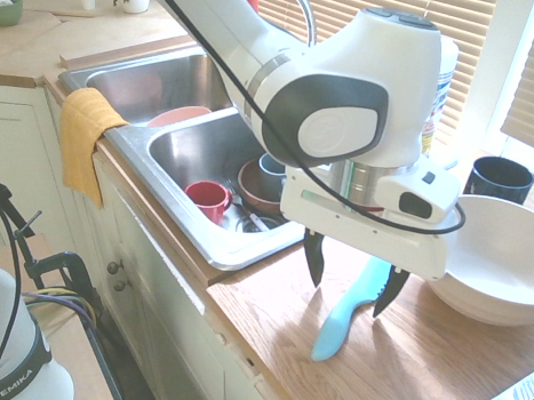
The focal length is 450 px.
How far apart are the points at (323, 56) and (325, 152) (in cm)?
7.8
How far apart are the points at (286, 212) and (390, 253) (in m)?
0.132
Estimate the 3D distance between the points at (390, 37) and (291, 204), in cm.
23.7
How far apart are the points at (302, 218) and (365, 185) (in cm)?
12.1
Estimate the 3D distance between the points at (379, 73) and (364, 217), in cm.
17.3
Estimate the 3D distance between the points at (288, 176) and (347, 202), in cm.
8.2
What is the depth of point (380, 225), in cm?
48.2
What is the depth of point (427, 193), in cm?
42.3
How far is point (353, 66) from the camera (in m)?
0.368
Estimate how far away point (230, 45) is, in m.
0.442
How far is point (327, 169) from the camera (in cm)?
50.8
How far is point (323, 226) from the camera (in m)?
0.529
